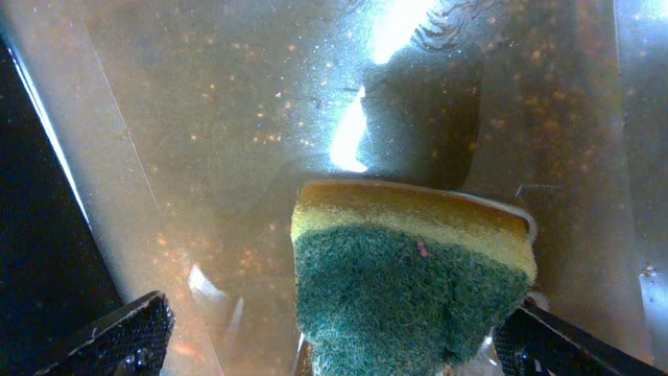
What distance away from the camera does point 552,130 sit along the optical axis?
0.080 m

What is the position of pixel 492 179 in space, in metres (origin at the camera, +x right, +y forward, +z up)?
(0.041, 0.086, 0.002)

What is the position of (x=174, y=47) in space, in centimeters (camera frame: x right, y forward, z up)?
(-4.4, 9.5, 3.9)

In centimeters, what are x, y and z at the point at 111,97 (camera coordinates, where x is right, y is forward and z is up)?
(-6.8, 10.4, 2.7)

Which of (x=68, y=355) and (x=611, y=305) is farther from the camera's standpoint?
(x=611, y=305)

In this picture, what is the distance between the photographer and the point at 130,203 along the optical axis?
11.3cm

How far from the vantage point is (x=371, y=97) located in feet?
0.286

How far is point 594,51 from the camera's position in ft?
0.243

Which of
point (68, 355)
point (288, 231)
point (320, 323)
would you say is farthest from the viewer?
point (288, 231)

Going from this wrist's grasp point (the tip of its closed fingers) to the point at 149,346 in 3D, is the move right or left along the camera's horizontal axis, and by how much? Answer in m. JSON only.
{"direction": "left", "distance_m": 0.046}

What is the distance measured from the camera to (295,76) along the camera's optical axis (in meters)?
0.090

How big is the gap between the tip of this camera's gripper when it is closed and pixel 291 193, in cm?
3.5

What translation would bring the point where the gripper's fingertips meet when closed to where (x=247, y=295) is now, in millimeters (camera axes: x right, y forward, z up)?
(-28, 18, -1)

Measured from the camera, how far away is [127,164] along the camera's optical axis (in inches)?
4.28

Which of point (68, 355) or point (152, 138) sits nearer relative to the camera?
point (68, 355)

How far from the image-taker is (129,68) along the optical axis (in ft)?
0.328

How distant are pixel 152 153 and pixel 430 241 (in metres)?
0.087

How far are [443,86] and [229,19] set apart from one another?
0.059m

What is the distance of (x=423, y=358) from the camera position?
7.9cm

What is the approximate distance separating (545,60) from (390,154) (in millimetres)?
41

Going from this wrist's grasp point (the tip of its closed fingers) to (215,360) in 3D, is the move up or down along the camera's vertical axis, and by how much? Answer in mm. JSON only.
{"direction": "down", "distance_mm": 29}

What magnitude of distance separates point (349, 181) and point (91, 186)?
3.48 inches

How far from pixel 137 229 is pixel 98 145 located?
30 millimetres

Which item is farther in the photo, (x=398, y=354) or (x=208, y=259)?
(x=208, y=259)

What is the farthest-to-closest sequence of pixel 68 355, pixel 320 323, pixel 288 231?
pixel 288 231, pixel 320 323, pixel 68 355

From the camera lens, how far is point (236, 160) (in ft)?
0.330

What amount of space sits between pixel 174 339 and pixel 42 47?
0.107 metres
